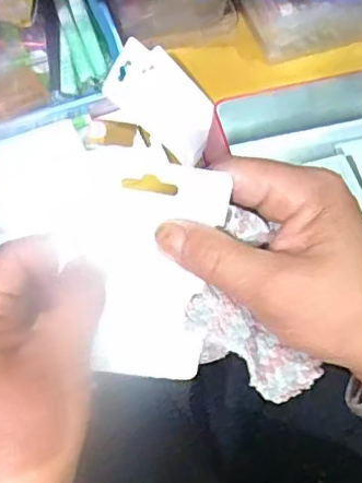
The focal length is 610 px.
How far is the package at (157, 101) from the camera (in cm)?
55.7
